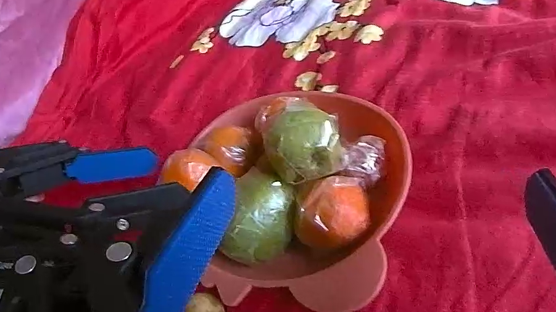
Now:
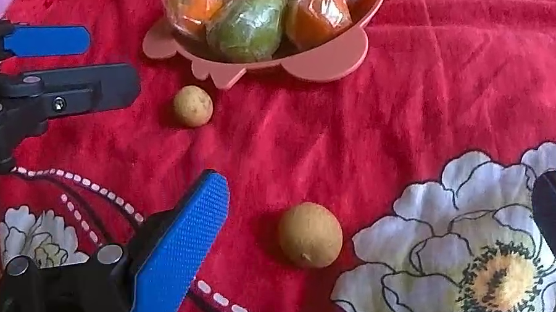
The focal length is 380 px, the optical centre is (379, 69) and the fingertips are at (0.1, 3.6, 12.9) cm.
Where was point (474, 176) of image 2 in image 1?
out of view
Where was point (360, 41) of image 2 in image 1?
[377, 263]
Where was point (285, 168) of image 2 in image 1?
out of view
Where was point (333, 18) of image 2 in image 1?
[345, 227]
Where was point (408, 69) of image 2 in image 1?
[435, 298]
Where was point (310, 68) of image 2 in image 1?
[319, 298]
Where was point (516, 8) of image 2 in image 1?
out of view
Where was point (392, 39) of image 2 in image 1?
[418, 248]
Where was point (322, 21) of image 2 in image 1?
[331, 234]
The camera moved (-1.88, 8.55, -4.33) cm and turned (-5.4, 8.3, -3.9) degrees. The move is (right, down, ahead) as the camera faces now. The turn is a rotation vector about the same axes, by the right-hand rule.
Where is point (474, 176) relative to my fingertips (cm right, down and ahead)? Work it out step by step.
In image 1: out of view, so can't triangulate
Depth ≈ 15.3 cm
Right of the camera ≈ 4.0 cm
Down from the camera ≈ 4.6 cm
From the fingertips = (right, down, depth) − fingertips = (4.0, 4.6, 15.3) − (0.1, 3.6, 12.9) = (3.9, 1.0, 2.4) cm
Between the fingers? no
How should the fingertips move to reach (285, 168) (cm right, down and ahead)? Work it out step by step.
In image 1: out of view, so can't triangulate
Depth ≈ 16.7 cm
Right of the camera ≈ -4.3 cm
Down from the camera ≈ 4.5 cm
From the fingertips = (right, down, depth) − fingertips = (-4.3, 4.5, 16.7) − (0.1, 3.6, 12.9) = (-4.4, 0.9, 3.8) cm
Between the fingers? no
